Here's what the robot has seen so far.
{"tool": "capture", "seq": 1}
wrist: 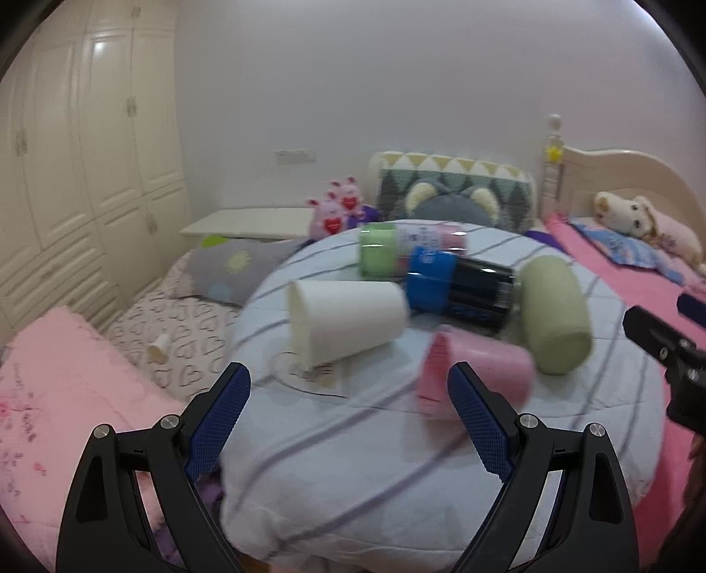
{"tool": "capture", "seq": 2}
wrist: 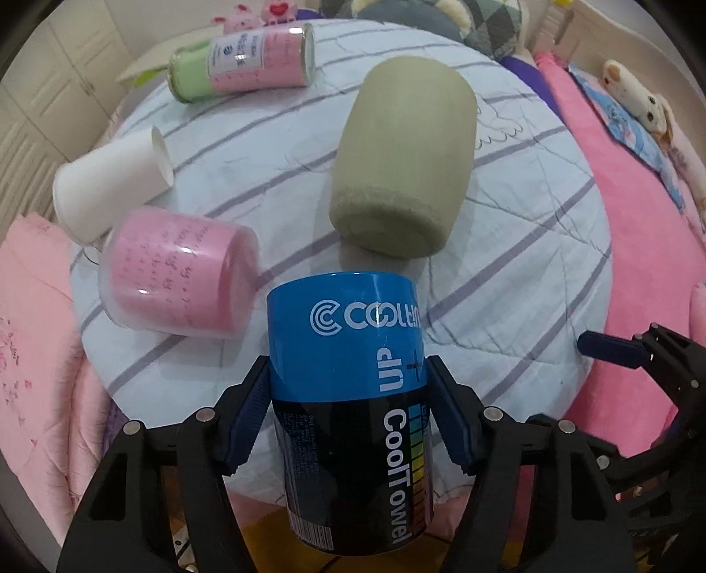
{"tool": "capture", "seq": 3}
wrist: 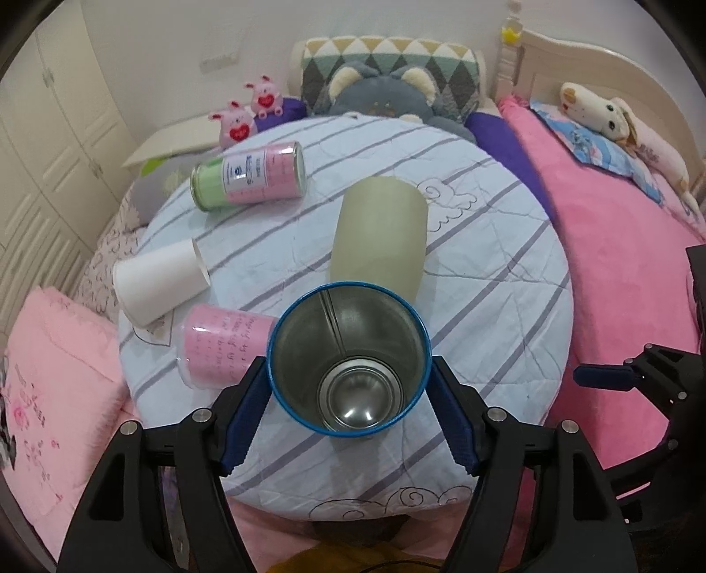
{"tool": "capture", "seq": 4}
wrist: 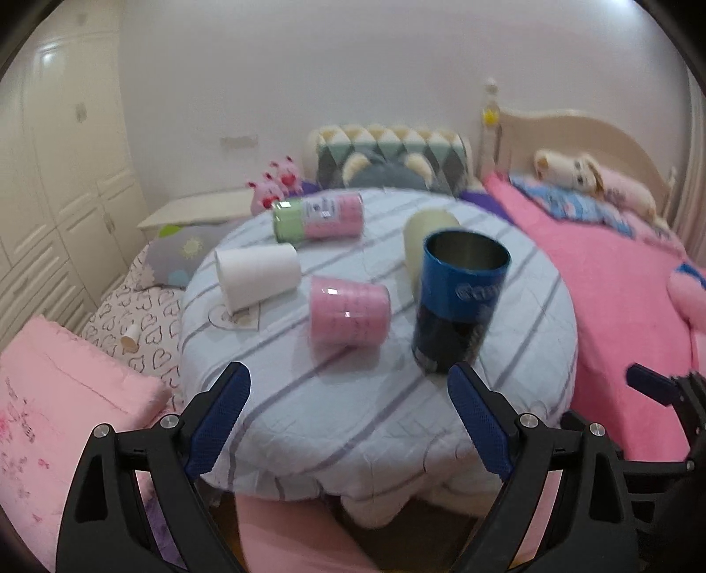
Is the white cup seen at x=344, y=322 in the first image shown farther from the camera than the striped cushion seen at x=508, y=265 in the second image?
Yep
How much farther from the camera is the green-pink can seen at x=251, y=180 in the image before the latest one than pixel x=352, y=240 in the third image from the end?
12.1 centimetres
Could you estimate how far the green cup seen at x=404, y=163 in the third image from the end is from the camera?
10.3 centimetres
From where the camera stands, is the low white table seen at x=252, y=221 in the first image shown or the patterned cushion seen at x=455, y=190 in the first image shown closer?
The patterned cushion
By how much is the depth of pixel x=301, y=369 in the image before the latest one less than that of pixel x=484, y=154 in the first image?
89.4 centimetres
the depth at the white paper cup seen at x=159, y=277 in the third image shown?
20.2 centimetres
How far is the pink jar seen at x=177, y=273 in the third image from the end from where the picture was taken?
9.6 centimetres
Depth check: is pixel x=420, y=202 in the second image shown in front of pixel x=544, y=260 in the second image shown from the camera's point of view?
Yep
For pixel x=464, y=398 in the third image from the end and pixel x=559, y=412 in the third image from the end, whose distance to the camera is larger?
Pixel x=559, y=412 in the third image from the end
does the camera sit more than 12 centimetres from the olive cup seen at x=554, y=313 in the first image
Yep
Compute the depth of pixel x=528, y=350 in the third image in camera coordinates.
19.4 centimetres
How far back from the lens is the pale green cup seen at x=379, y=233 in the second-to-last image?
18.8 centimetres
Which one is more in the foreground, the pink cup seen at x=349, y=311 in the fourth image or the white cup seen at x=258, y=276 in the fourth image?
The pink cup
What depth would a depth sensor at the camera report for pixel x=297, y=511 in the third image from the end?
8.0 centimetres
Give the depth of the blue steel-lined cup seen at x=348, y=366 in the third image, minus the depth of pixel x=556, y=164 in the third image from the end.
-4.0 centimetres
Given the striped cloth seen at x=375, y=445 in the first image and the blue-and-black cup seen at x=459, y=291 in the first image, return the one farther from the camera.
The blue-and-black cup
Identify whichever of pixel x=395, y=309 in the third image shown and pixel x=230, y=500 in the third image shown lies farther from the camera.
Pixel x=230, y=500 in the third image shown
